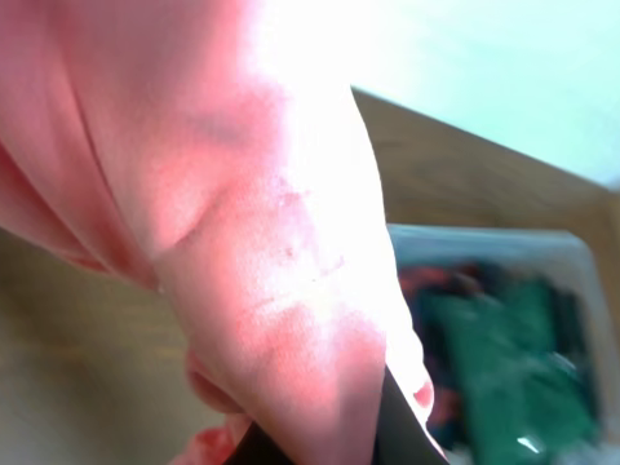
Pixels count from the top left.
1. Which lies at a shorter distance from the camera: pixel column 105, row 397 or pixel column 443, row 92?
Pixel column 105, row 397.
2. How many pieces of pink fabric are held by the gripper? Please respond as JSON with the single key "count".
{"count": 1}
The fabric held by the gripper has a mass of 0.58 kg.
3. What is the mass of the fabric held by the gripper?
The fabric held by the gripper has a mass of 0.58 kg.
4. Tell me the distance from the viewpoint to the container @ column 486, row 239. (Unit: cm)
Roughly 46.0cm.
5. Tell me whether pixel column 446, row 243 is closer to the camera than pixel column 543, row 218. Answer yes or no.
Yes.
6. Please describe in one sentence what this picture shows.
A gripper holds a draped piece of pink fabric in the foreground, while a blurred, pale container with green, dark and reddish items inside it rests on a brown surface behind.
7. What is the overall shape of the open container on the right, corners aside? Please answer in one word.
Rectangular
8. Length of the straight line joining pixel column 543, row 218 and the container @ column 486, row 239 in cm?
Roughly 43.4cm.
